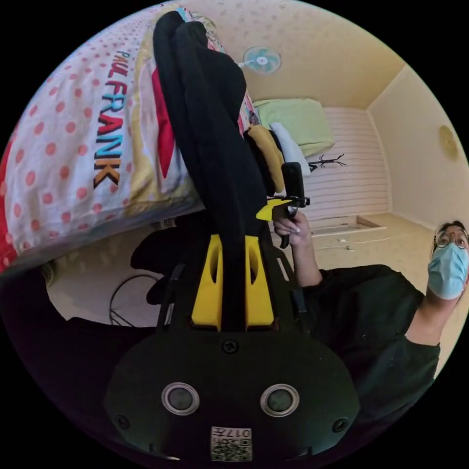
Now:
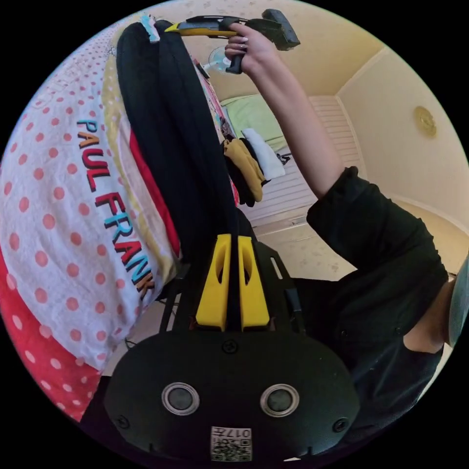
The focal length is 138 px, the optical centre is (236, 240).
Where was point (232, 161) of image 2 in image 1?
[255, 142]
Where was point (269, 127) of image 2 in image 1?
[299, 131]
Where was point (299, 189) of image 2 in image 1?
[321, 200]
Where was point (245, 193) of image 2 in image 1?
[266, 178]
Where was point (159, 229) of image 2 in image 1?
[152, 135]
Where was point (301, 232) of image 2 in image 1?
[318, 242]
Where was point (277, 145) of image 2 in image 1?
[307, 151]
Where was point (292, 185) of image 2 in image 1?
[315, 195]
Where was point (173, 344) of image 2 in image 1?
on the gripper
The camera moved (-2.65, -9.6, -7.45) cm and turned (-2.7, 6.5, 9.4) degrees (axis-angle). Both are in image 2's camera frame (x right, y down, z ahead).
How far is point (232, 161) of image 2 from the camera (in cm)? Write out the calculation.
Match in image 1: (255, 142)
Lens distortion: too large to triangulate
Depth ≈ 57.6 cm
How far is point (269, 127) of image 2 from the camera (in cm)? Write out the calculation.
Match in image 1: (299, 131)
Lens distortion: too large to triangulate
Depth ≈ 176.2 cm
